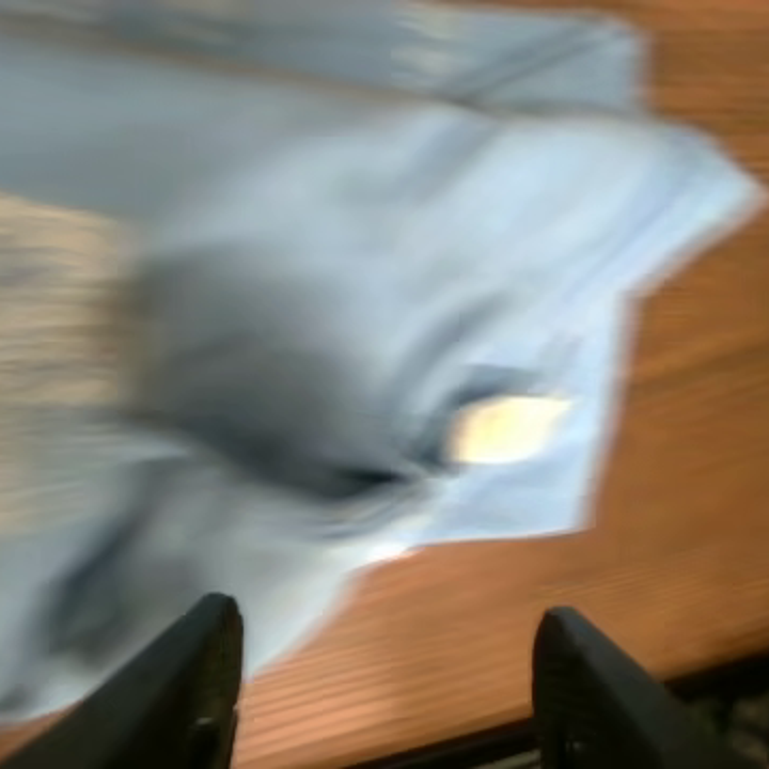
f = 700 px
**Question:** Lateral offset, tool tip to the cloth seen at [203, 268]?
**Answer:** left by 5.8 centimetres

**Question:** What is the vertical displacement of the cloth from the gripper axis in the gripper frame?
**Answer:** up by 1.1 centimetres

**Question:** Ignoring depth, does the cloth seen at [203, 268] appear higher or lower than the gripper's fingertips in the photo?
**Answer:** higher

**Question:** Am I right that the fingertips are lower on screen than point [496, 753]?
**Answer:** no

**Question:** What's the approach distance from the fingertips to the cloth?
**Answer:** approx. 13.5 centimetres

